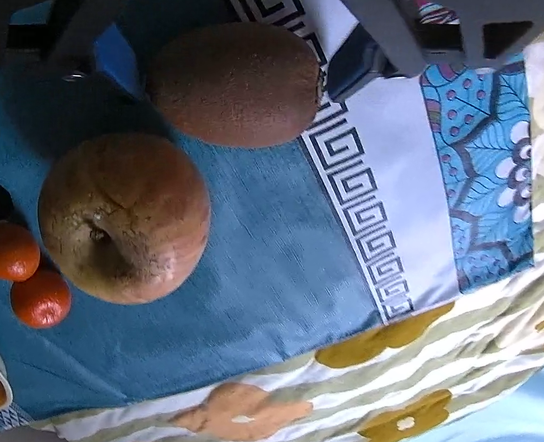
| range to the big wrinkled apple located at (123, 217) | 12.7 cm. |
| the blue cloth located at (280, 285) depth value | 24.6 cm. |
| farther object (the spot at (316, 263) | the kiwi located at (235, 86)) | The spot at (316, 263). |
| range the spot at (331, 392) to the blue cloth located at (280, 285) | 59.4 cm. |
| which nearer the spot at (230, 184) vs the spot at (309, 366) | The spot at (230, 184). |
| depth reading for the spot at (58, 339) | 25.9 cm. |
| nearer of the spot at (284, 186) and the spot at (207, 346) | The spot at (284, 186). |
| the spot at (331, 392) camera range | 73.9 cm. |
